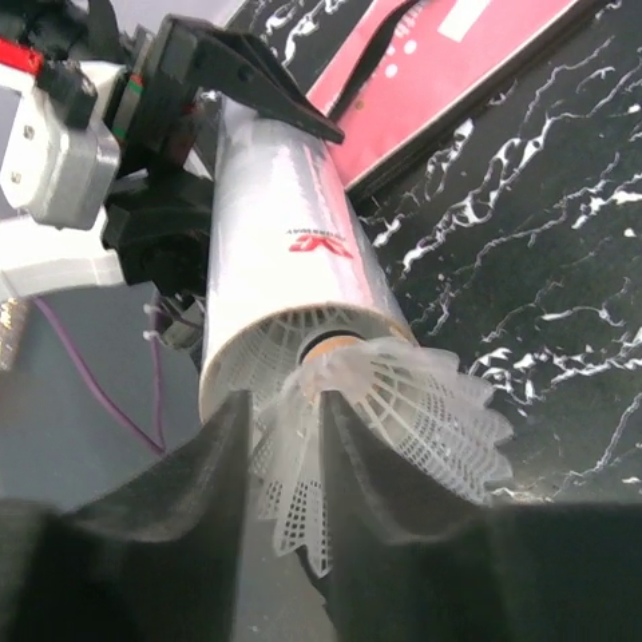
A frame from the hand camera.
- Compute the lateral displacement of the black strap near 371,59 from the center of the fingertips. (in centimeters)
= 7.1 right
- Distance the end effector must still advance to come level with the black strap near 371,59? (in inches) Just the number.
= 16.9
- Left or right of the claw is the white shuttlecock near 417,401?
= right
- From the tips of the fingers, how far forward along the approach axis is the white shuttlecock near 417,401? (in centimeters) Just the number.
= 1.3
